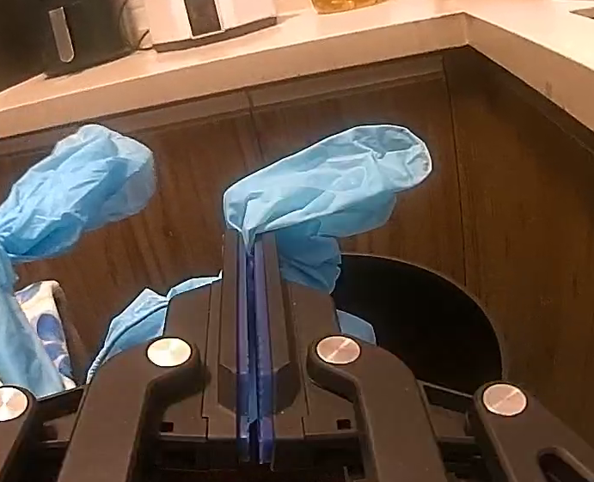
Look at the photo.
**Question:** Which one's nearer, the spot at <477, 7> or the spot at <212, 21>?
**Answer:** The spot at <477, 7>.

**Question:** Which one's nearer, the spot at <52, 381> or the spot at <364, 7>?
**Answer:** The spot at <52, 381>.

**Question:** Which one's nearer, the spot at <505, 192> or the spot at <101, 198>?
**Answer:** The spot at <101, 198>.

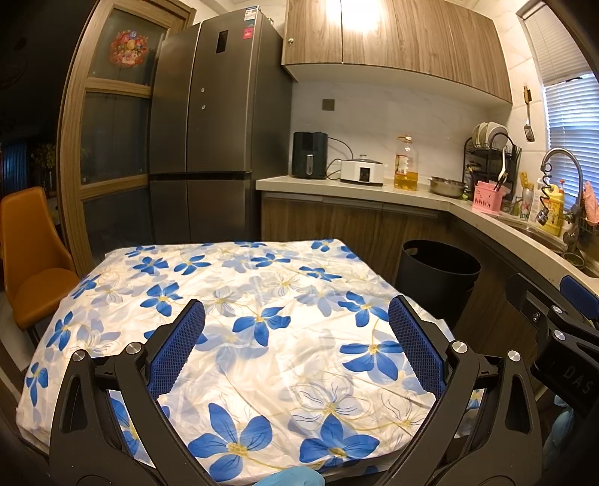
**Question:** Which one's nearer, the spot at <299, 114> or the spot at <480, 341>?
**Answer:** The spot at <480, 341>.

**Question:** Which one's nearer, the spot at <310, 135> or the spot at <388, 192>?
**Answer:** The spot at <388, 192>.

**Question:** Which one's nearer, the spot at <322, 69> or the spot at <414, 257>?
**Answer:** The spot at <414, 257>.

